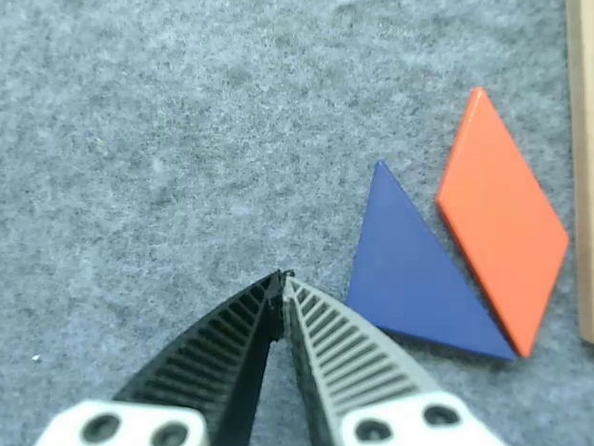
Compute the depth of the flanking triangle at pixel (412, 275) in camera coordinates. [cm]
11.7 cm, roughly.
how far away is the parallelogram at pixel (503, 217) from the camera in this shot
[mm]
Close to 115 mm.
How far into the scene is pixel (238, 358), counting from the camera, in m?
Estimated at 0.093 m.
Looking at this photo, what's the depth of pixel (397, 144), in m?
Around 0.129 m.
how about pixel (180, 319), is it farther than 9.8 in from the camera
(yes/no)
no
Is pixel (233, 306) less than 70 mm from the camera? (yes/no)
no
